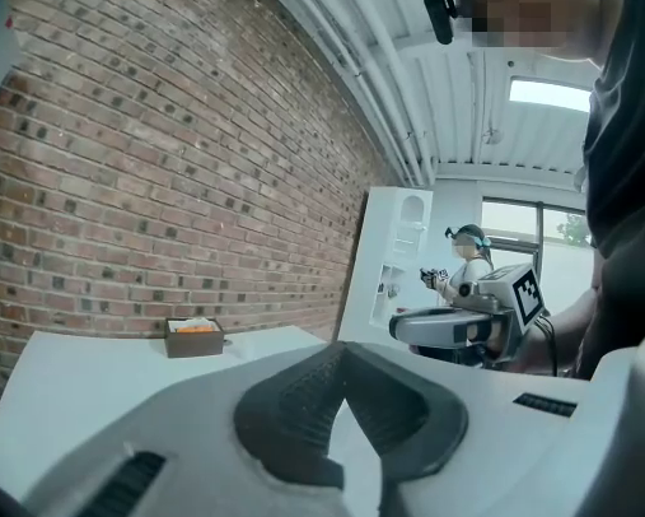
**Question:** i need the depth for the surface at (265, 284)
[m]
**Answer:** 1.02 m

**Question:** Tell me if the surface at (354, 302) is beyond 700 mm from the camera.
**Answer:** Yes

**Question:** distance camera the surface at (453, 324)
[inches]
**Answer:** 6 in

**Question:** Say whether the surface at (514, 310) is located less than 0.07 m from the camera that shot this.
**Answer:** No

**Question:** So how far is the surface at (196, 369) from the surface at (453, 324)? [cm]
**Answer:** 73 cm

